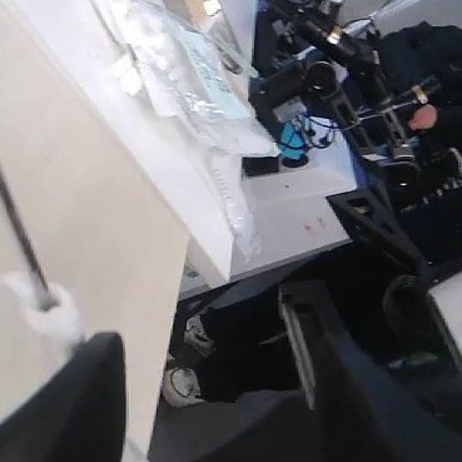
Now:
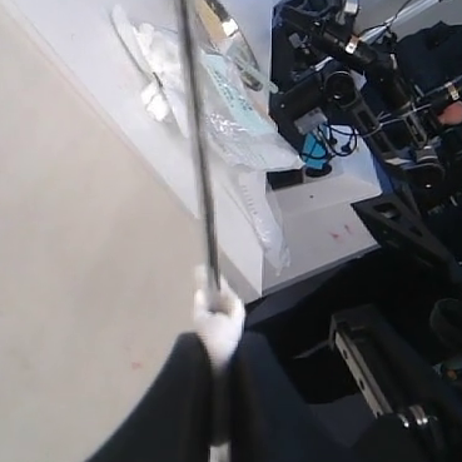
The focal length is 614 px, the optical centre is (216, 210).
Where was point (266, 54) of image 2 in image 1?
[248, 38]
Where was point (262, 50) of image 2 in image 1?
[244, 34]
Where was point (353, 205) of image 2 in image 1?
[328, 198]
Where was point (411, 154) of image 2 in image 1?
[388, 151]
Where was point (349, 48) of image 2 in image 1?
[332, 38]
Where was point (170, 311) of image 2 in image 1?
[131, 291]
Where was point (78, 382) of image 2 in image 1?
[25, 360]
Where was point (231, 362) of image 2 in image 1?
on the gripper
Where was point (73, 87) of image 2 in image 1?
[42, 51]
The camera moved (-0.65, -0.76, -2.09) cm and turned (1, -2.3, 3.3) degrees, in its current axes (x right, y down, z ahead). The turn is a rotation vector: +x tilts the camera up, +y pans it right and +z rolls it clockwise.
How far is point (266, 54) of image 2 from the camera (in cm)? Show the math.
In image 1: (248, 38)
Lens distortion: small
Without the rotation = (248, 38) rotated by (-1, 2.3, -3.3) degrees = (263, 47)
Shift in y = 47 − 54 = -7 px, too small to triangulate
Estimated depth ≈ 149.8 cm
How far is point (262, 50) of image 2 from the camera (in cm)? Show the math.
In image 1: (244, 34)
Lens distortion: small
Without the rotation = (244, 34) rotated by (-1, 2.3, -3.3) degrees = (259, 43)
Shift in y = 43 − 50 = -7 px, too small to triangulate
Estimated depth ≈ 148.9 cm
